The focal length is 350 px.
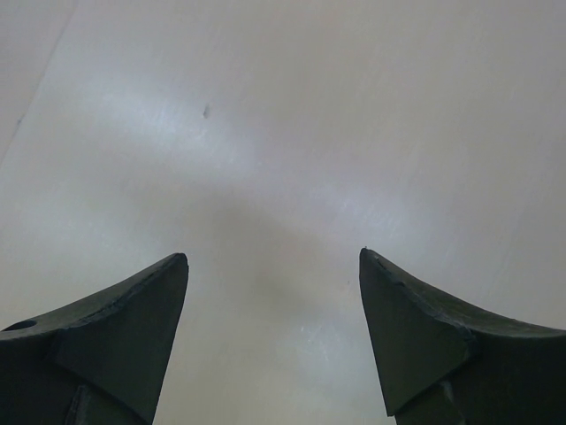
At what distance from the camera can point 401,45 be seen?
0.280 meters

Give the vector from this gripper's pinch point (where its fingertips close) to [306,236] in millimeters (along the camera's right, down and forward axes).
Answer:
(23, -2, 134)

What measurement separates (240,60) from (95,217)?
0.574 feet

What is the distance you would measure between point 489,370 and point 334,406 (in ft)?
0.862

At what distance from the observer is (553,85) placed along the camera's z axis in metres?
0.277

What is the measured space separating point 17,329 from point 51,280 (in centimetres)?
25.4

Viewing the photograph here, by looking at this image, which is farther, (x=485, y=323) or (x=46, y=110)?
(x=46, y=110)

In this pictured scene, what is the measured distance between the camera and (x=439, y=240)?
28.0 centimetres

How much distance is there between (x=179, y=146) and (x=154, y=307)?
0.198 meters

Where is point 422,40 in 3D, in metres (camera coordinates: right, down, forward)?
(0.111, -0.141, 0.279)

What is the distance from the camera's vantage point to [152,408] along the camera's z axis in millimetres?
111

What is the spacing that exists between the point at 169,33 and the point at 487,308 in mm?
342

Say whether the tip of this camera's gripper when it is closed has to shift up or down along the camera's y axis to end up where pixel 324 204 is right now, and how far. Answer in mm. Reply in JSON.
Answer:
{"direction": "up", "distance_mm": 28}

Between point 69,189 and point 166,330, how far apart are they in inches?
8.75

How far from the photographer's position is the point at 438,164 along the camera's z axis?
0.918 ft

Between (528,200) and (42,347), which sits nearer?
(42,347)

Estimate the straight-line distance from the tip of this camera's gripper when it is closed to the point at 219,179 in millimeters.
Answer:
151

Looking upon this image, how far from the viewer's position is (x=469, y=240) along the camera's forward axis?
28.0cm

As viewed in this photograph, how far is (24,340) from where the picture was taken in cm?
5.8

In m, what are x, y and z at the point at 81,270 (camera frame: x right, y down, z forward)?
(-0.168, 0.046, 0.287)

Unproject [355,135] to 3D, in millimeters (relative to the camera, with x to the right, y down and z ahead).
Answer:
(57, -64, 281)

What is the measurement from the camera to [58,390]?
6.5cm

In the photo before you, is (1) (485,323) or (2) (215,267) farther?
(2) (215,267)

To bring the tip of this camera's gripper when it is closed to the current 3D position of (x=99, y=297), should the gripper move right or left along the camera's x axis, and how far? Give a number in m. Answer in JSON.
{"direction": "left", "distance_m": 0.045}

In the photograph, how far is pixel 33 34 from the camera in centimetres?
28.6
